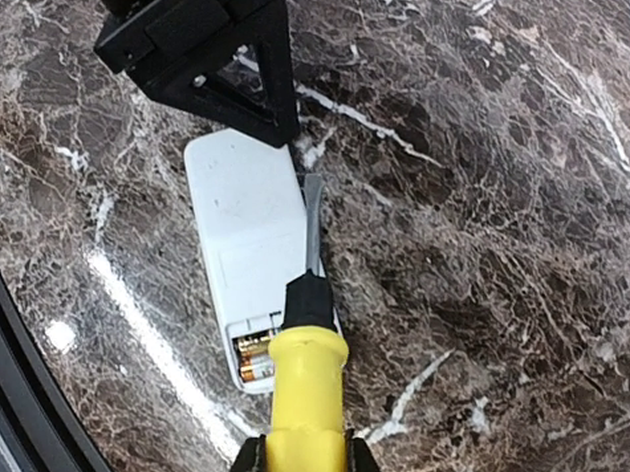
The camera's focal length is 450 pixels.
### What's the range from the camera to the surface at (336, 276)?
8.9 inches.

### What depth does the camera see the surface at (581, 70) at?
9.6 inches.

### In this photo, does the surface at (377, 367) lie less than 4 inches from the point the shot was taken from?
No.

### I'd like to know the distance between the surface at (581, 70) and the surface at (556, 29).
1.3 inches.

